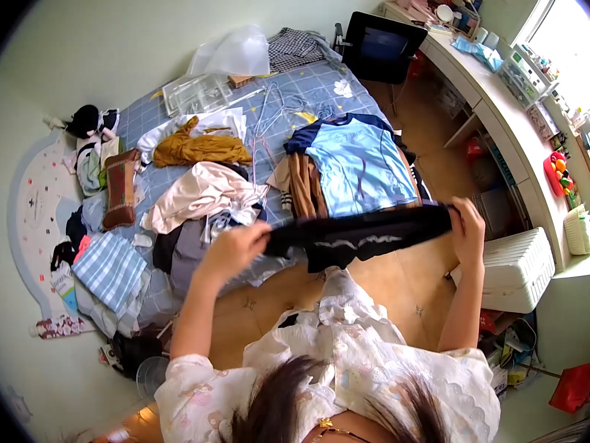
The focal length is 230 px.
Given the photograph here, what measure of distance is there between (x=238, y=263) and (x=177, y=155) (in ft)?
3.271

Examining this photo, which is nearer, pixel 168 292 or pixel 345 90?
pixel 168 292

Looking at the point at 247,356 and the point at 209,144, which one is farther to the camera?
the point at 209,144

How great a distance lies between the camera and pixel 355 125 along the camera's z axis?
3.351 feet

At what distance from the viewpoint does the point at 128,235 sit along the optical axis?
1073 millimetres

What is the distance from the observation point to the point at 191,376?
242mm

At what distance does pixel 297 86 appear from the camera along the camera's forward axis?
1.163m

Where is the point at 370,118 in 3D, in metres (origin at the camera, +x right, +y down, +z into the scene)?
(0.386, -0.533, 1.037)

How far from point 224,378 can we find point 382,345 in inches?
8.98

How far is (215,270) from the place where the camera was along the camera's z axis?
0.339 meters

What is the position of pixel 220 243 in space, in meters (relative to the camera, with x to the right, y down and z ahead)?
(-0.116, 0.034, 0.338)

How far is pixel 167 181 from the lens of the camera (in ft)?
3.675

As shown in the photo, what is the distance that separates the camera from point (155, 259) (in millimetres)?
984

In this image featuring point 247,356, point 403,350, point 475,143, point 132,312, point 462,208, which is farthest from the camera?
point 475,143

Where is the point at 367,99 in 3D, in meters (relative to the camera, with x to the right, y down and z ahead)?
(0.410, -0.708, 1.126)

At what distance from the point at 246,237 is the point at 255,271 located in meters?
0.678

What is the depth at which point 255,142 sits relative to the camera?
1112 millimetres

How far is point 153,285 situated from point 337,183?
1.035 m

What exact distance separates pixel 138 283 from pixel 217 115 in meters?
1.007

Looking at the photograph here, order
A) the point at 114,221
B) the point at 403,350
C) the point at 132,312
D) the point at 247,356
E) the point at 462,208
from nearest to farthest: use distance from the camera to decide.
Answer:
the point at 403,350 < the point at 462,208 < the point at 247,356 < the point at 132,312 < the point at 114,221

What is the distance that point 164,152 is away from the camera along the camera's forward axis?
1097 millimetres

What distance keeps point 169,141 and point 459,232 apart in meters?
1.319

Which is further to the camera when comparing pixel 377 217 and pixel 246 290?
pixel 246 290
